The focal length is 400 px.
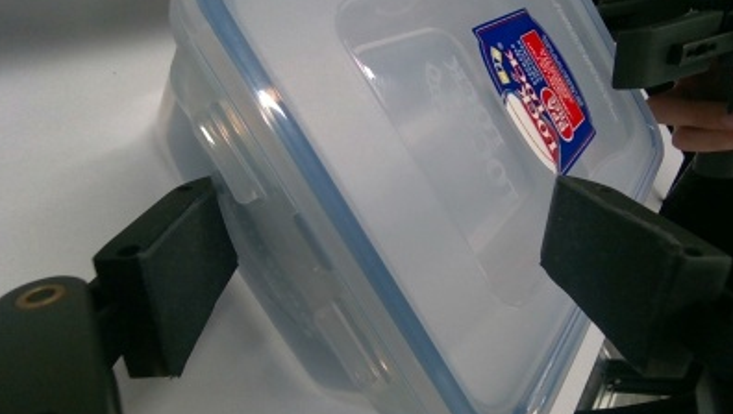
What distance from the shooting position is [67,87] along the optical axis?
0.377ft

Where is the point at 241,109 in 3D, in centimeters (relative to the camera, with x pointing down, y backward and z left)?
(-1.8, -7.4, 2.3)

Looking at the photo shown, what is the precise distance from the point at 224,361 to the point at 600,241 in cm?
10.4

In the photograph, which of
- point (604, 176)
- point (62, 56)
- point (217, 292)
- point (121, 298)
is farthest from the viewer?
point (604, 176)

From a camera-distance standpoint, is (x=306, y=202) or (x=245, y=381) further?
(x=245, y=381)

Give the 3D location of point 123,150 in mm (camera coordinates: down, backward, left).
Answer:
(-17, -119, 73)

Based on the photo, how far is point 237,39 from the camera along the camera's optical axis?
74 mm

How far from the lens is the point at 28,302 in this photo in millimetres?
59

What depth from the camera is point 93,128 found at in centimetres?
11.6

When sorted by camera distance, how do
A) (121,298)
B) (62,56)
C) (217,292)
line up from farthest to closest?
(62,56), (217,292), (121,298)

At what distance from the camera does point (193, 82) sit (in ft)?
0.252

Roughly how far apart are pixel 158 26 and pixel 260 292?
9.7cm

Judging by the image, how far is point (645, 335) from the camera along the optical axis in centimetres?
7.4

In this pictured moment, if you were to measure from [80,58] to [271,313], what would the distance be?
3.81 inches

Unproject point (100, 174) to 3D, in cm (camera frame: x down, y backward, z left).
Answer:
(-0.9, -11.3, 7.6)

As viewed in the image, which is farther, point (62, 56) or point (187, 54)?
point (62, 56)

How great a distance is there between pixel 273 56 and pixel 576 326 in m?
0.093

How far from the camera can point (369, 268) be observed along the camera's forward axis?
7.5 cm

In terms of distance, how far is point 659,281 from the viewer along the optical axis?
0.235 feet

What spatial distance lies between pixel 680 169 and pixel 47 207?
19.73 inches

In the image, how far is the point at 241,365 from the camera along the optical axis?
0.120 m

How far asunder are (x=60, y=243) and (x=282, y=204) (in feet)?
0.229

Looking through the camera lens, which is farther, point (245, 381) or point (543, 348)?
point (245, 381)
